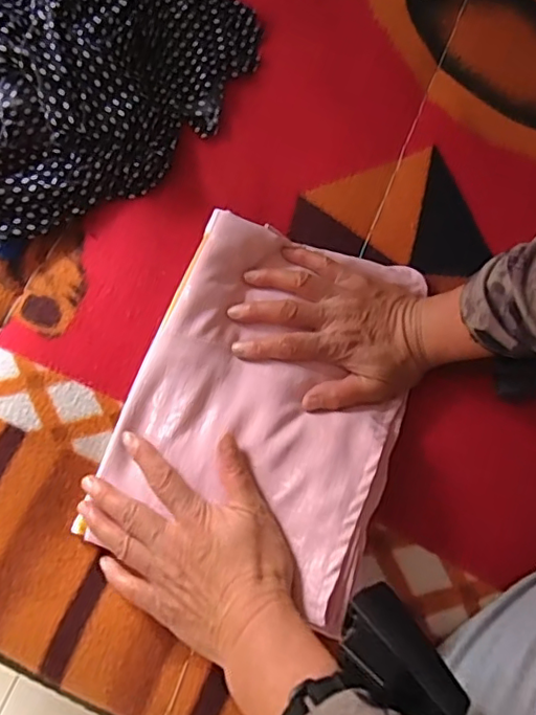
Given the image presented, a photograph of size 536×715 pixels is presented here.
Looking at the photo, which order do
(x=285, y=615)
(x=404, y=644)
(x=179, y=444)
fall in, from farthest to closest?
(x=179, y=444), (x=285, y=615), (x=404, y=644)

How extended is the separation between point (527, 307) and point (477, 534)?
18.5 cm

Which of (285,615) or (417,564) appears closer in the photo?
(285,615)

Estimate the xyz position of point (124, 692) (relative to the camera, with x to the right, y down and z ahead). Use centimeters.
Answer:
(-9.0, 20.1, 44.4)

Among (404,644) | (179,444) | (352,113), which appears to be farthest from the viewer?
(352,113)

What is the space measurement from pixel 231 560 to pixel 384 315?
0.19 metres

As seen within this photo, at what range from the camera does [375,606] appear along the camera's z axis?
0.34 m

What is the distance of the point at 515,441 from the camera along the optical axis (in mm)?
461

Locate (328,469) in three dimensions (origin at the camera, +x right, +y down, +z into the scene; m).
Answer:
(0.042, 0.067, 0.422)

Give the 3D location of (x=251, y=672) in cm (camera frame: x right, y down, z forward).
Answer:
(-0.7, 15.6, 35.9)

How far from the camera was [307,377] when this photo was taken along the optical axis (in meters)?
0.44

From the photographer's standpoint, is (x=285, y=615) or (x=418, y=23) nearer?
(x=285, y=615)

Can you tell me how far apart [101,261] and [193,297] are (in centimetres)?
9.1

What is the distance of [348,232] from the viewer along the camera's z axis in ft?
1.59

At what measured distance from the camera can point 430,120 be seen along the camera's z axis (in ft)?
1.60

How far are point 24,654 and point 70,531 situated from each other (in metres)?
0.08

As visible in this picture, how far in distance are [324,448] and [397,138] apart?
10.86 inches

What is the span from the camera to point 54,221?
471 mm

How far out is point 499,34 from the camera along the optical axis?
0.50 metres

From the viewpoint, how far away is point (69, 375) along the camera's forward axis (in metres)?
0.46

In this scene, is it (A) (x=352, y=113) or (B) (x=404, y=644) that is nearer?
(B) (x=404, y=644)

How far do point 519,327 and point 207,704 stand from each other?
0.31 metres

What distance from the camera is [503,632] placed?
16.63 inches
